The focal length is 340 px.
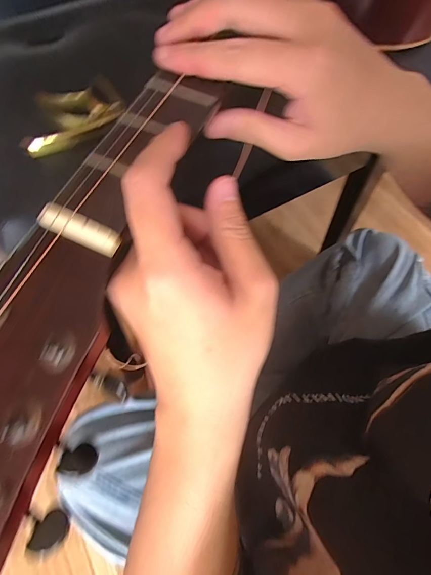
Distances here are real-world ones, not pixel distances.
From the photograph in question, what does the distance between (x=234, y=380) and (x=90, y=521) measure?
415 mm

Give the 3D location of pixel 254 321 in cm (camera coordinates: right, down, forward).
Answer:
(2.0, 1.8, 17.8)

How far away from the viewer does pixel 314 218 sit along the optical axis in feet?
2.903

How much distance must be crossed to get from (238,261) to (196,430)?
9.5 cm

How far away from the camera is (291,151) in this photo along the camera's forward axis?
0.793ft

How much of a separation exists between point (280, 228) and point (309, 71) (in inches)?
28.03

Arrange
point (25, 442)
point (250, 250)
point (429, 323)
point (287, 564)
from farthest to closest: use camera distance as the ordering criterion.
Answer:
point (429, 323), point (287, 564), point (250, 250), point (25, 442)

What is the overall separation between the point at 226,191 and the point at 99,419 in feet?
1.375

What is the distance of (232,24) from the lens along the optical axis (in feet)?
0.652

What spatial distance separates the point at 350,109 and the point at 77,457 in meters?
0.253

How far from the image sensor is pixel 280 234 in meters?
0.889

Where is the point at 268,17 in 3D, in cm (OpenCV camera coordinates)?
(3.0, -15.3, 19.5)

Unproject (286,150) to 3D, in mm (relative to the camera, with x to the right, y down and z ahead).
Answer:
(50, -97, 241)

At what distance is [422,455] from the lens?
0.200 m

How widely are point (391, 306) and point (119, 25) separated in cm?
53.0

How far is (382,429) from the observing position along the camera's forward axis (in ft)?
0.819

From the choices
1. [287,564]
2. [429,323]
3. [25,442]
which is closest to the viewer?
[25,442]

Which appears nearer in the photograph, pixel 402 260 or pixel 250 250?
pixel 250 250

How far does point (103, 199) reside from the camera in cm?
18.5

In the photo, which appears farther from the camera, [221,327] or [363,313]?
[363,313]

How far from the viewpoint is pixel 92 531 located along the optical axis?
0.453 meters

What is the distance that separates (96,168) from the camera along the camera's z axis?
184 mm
